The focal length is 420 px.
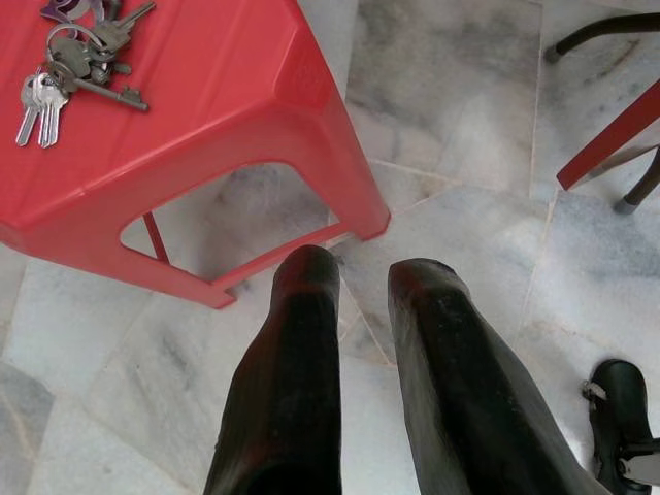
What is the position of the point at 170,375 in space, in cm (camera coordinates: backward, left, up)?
(-69.5, 27.0, -21.5)

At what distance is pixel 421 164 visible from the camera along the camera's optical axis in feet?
2.218

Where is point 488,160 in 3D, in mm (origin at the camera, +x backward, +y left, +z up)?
(-664, -245, 137)

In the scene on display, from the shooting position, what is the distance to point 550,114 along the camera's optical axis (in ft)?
2.160

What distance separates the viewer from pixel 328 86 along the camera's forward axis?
0.913 ft

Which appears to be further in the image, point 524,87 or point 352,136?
point 524,87

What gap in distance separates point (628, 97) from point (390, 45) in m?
0.383

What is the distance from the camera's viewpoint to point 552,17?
2.217ft

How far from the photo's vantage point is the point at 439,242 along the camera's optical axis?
2.160 feet

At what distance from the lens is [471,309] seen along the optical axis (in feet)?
0.240

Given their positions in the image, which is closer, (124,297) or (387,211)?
(387,211)

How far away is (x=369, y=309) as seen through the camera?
66.0 centimetres

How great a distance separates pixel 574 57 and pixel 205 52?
2.126 ft

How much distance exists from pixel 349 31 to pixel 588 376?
66.7 cm

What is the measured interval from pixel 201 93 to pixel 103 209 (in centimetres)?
9.9

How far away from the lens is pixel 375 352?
2.142 ft

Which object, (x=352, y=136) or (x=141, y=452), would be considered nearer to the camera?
(x=352, y=136)

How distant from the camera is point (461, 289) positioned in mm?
82

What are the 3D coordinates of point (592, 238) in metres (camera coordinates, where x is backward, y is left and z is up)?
(-0.629, -0.390, 0.012)

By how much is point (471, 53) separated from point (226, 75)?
57.7 centimetres

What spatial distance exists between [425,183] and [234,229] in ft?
1.058

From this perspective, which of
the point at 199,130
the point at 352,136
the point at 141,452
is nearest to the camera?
the point at 199,130

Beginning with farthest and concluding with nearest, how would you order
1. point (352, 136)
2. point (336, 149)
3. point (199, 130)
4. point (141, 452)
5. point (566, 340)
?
1. point (141, 452)
2. point (566, 340)
3. point (352, 136)
4. point (336, 149)
5. point (199, 130)
